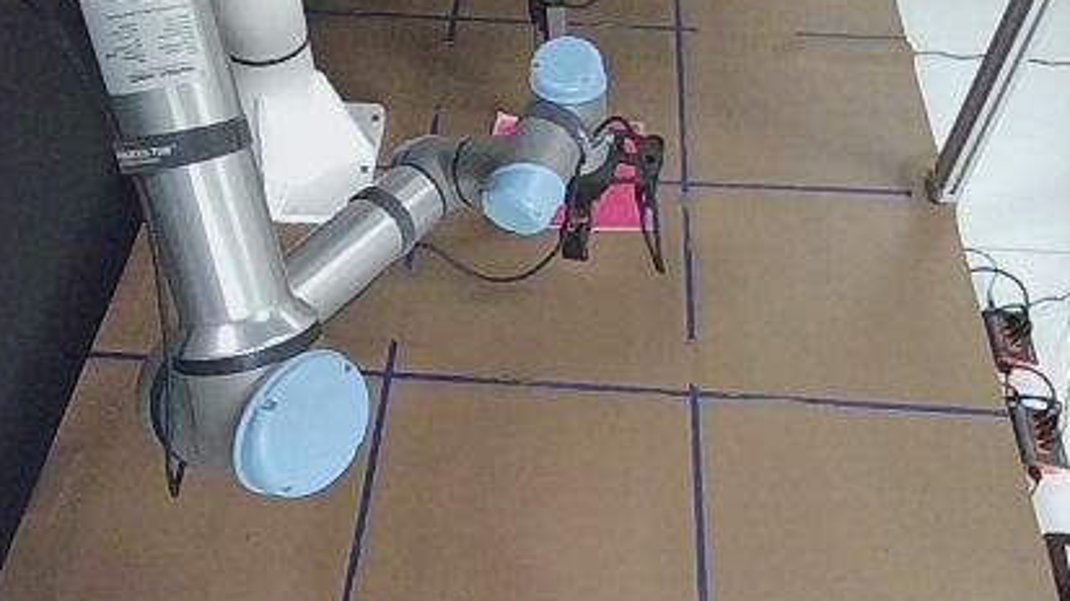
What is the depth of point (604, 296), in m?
1.34
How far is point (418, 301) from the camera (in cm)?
133.3
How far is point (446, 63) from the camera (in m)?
1.64
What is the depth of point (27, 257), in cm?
126.7
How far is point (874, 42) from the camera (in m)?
1.67
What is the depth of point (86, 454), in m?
1.19
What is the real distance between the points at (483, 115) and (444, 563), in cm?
80.3
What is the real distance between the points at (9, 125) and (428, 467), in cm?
66.8
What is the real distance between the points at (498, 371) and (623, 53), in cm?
72.0
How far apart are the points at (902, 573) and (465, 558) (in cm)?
50.1
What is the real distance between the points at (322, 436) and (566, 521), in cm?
45.9
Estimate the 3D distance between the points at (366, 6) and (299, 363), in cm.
124.2
